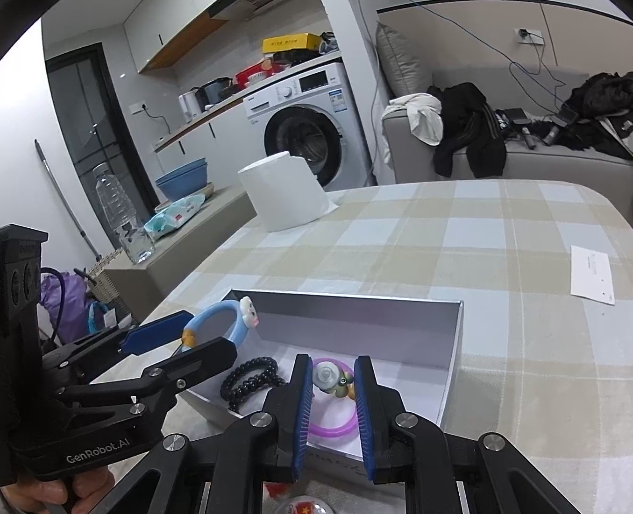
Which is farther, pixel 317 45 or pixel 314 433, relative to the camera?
pixel 317 45

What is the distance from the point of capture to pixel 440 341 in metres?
0.16

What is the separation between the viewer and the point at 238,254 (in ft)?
1.53

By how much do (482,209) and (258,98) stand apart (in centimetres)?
140.7

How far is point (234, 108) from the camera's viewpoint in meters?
1.55

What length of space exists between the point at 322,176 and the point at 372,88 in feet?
1.70

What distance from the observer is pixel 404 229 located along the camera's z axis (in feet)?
1.20

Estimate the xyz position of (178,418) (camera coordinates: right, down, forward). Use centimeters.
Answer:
(-12.6, 13.9, 20.5)

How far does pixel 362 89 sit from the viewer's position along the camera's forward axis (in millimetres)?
1174

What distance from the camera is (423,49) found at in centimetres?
125.3

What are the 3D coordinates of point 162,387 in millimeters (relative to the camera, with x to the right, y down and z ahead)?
(-73, 58, 111)

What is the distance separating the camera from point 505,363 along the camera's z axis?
159 mm

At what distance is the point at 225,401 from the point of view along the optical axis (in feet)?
0.65

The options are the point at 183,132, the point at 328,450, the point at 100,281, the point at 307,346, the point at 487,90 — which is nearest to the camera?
the point at 328,450

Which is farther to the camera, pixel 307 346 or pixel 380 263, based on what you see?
pixel 380 263

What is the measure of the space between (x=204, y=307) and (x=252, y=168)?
235 millimetres

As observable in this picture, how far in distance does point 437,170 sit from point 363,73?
23.16 inches

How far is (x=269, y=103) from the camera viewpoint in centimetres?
135.9

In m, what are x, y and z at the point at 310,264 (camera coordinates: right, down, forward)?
(-0.007, 0.009, 0.361)

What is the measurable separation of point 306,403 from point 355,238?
309mm

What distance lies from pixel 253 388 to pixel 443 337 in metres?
0.14

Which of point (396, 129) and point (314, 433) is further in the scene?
point (396, 129)

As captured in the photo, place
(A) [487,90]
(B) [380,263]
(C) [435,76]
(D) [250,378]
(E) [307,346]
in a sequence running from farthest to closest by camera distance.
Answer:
(C) [435,76]
(A) [487,90]
(B) [380,263]
(E) [307,346]
(D) [250,378]
